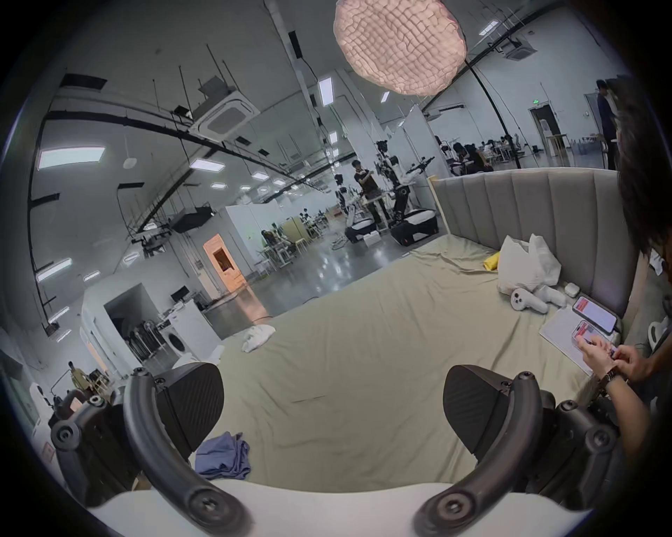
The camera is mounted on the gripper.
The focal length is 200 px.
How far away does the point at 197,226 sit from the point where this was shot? 6.46 m.
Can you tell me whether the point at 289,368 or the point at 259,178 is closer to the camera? The point at 289,368.
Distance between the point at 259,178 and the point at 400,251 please 6.57 m.
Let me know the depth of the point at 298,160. 7.13 m.
